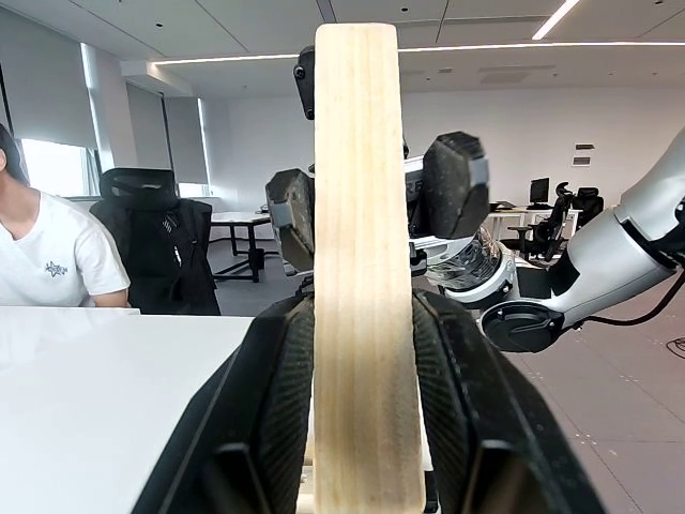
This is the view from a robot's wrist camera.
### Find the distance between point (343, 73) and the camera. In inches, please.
Around 4.6 in.

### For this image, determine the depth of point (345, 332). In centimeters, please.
Around 9.2 cm.

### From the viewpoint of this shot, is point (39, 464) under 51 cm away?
Yes.

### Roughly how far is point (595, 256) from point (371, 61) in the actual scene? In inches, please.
Around 11.1 in.

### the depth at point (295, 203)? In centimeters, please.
Around 11.7 cm.

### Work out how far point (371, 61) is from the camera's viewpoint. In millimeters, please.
Around 117 mm.

